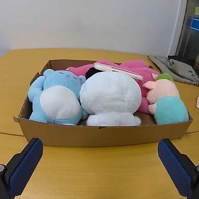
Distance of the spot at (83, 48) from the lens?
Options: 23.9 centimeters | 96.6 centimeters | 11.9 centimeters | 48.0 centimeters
96.6 centimeters
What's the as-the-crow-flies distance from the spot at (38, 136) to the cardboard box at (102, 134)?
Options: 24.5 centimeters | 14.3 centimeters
14.3 centimeters
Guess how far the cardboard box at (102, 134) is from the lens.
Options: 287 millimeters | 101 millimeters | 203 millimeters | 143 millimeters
287 millimeters
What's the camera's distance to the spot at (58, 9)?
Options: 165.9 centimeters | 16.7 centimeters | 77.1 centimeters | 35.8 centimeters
77.1 centimeters
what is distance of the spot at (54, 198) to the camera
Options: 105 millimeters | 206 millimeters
206 millimeters
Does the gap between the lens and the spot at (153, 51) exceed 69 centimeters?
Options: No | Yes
Yes
